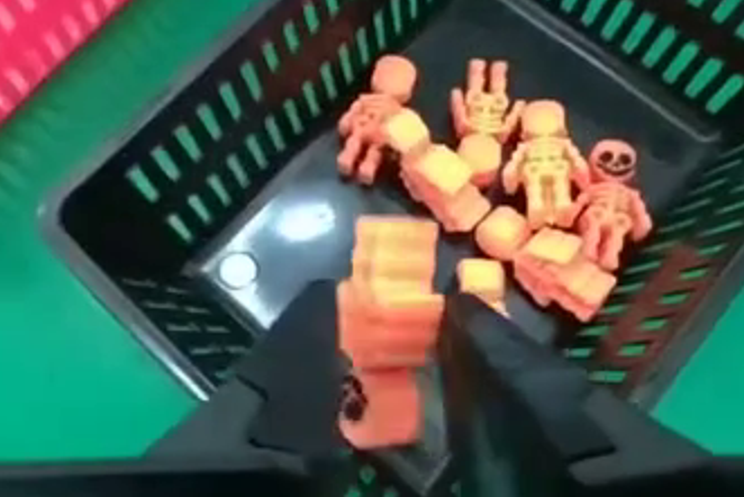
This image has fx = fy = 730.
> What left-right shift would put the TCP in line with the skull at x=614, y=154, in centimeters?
right by 6.3 cm
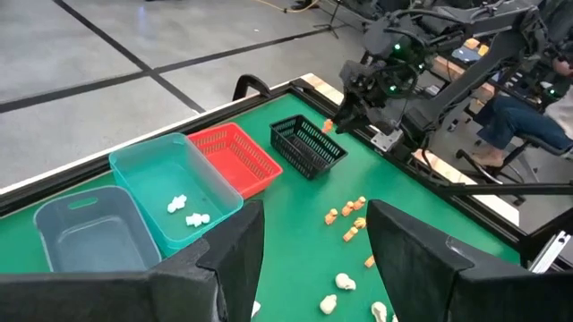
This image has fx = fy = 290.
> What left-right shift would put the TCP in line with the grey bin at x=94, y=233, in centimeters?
left by 28.2 cm
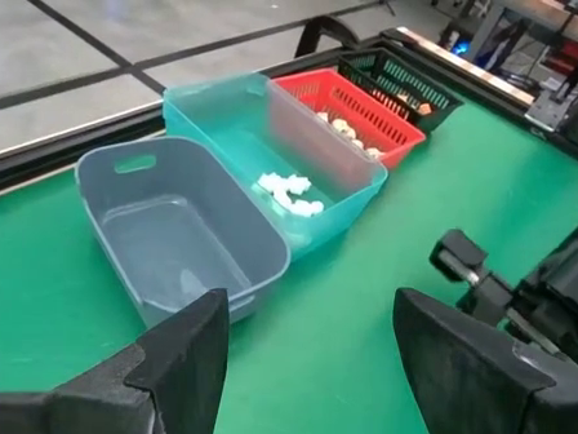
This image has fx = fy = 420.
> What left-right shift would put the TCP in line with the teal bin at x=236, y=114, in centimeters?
left by 5.2 cm
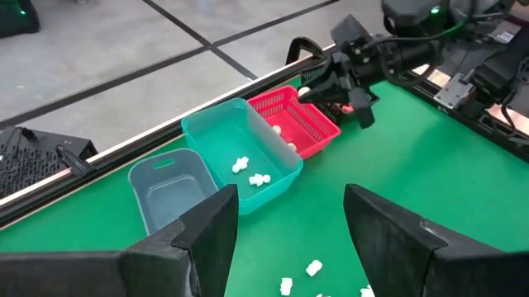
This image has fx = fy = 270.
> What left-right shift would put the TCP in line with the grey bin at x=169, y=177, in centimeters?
left by 16.7 cm
